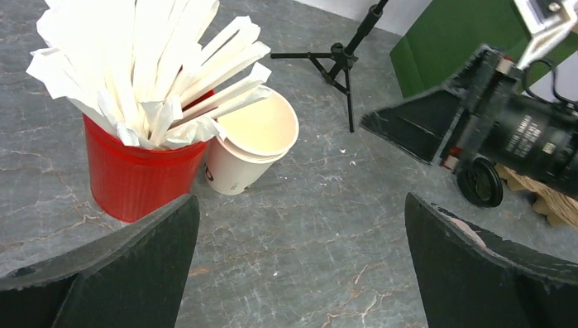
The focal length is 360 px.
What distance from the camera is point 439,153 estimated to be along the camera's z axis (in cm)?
27.9

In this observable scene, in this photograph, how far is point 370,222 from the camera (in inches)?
20.25

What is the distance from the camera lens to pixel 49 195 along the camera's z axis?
375 millimetres

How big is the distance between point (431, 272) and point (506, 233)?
24.14 inches

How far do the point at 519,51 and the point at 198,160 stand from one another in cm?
45.4

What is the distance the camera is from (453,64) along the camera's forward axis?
583mm

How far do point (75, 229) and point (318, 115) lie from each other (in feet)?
1.208

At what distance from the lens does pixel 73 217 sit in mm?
374

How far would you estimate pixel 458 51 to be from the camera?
1.887ft

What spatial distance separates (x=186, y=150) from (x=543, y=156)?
0.885ft

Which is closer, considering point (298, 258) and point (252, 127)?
point (252, 127)

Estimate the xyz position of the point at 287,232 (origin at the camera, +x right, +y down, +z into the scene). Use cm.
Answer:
(-0.2, 8.7, 45.7)

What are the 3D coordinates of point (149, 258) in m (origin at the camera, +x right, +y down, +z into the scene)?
(-0.039, 0.026, 0.103)

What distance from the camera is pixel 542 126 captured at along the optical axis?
248 millimetres

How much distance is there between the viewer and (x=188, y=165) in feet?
1.047

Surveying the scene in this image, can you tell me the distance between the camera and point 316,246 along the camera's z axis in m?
0.462

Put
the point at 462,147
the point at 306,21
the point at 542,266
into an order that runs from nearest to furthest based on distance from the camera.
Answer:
the point at 542,266 → the point at 462,147 → the point at 306,21

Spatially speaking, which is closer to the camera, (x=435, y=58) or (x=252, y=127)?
(x=252, y=127)

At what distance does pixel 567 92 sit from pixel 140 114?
39.34 inches

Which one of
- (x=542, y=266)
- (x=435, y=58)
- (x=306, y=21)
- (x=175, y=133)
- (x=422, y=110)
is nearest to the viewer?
(x=542, y=266)

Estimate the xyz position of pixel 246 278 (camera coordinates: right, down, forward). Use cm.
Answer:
(-4.8, 12.9, 40.9)

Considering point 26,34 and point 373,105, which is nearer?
point 26,34

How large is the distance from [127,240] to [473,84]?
254 mm
